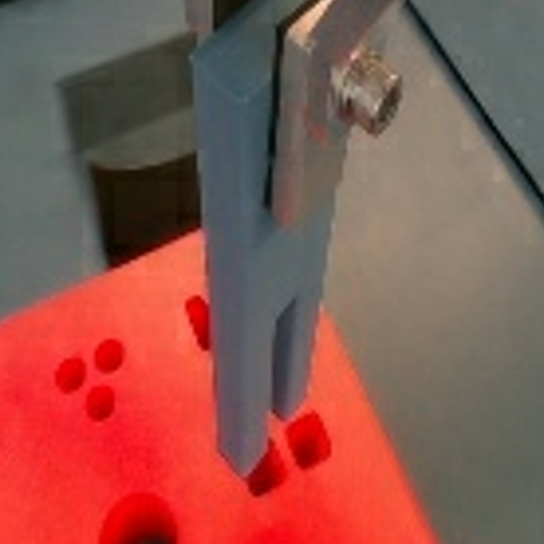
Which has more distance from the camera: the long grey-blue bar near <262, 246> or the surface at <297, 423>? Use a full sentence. In this photo, of the surface at <297, 423> and the long grey-blue bar near <262, 246>, the more distant one is the surface at <297, 423>.
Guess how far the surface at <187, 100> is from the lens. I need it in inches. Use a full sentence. The surface at <187, 100> appears at a camera distance of 17.4 inches.
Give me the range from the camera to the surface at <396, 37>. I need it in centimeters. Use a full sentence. From where the picture was taken, the surface at <396, 37> is about 50.6 centimeters away.
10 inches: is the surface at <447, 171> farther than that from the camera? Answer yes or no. Yes.
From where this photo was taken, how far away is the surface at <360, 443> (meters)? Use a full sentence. Measured from the camera, the surface at <360, 443> is 0.300 meters away.
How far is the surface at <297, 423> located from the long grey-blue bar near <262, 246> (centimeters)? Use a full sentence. The surface at <297, 423> and the long grey-blue bar near <262, 246> sit about 16.2 centimeters from each other.
